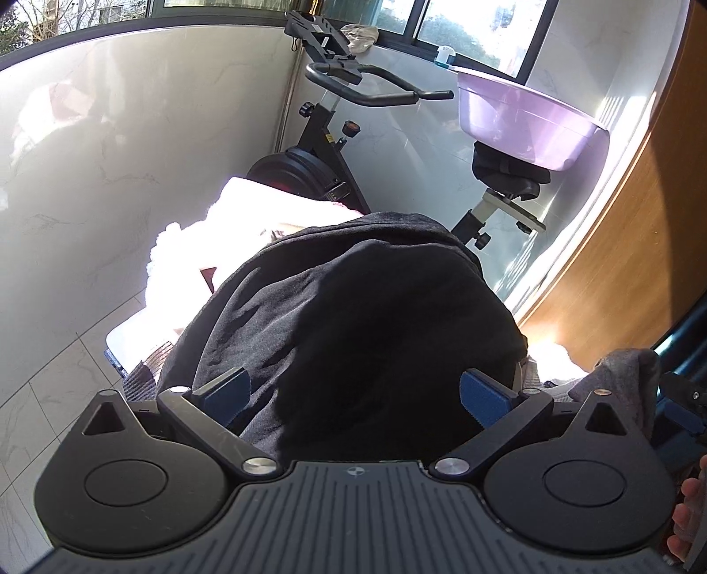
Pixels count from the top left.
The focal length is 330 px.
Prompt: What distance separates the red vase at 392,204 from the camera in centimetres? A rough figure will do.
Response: There isn't a red vase in this view.

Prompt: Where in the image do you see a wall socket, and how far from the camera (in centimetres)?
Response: I don't see any wall socket in this image.

Prompt: If I'm looking through this camera, how far away is the purple basin at 530,128 in centimetres? A rough figure will do.
Response: 59 centimetres

Prompt: is the surface at 474,94 behind the dark garment at 353,318 depth-wise
Response: yes

Prompt: What distance separates the exercise bike at 335,146 from the surface at 317,370 in centimetres? A rough figure will do.
Response: 86 centimetres

